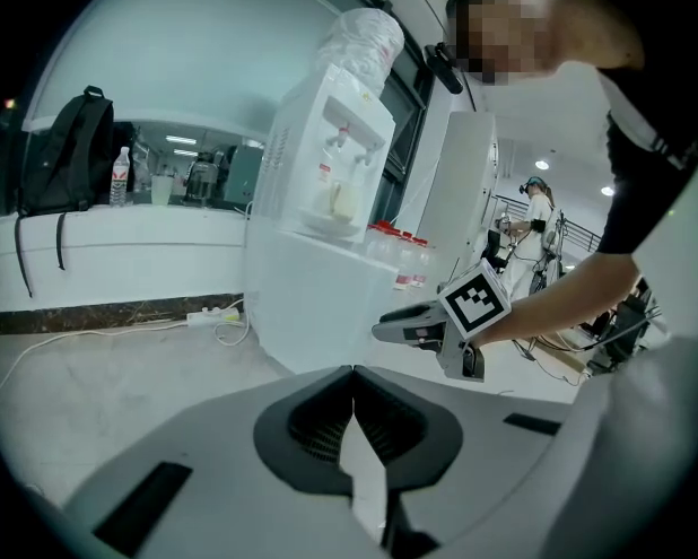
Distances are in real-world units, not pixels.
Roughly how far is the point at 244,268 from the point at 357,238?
43.9 centimetres

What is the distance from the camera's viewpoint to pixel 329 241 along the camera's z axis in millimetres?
476

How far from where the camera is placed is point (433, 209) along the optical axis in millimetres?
1336

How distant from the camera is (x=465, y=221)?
1163 millimetres

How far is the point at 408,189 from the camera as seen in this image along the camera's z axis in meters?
1.47

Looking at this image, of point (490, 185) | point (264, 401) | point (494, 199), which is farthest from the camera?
point (494, 199)

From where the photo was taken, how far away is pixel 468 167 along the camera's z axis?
42.93 inches

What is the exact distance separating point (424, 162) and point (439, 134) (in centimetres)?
32.2

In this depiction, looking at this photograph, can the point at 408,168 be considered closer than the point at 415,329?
No

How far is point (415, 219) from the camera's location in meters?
1.45

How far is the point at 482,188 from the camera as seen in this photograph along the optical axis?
1.07 m

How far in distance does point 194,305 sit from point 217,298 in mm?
89

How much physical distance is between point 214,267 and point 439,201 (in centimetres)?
160.2

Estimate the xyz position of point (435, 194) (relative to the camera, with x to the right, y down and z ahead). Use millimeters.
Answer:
(753, -743, 1309)

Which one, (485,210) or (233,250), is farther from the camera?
(485,210)

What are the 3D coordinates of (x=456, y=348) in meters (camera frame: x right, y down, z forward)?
(0.138, 0.088, 0.189)

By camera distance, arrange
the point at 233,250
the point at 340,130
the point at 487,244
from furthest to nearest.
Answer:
1. the point at 487,244
2. the point at 233,250
3. the point at 340,130

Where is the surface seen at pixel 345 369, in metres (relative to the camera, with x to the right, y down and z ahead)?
(-0.002, 0.055, 0.097)

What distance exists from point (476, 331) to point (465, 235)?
52.55 inches

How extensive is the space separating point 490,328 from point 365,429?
0.672 feet

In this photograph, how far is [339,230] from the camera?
0.47m

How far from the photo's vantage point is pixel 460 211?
3.882 ft

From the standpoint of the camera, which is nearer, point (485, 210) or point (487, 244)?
point (485, 210)
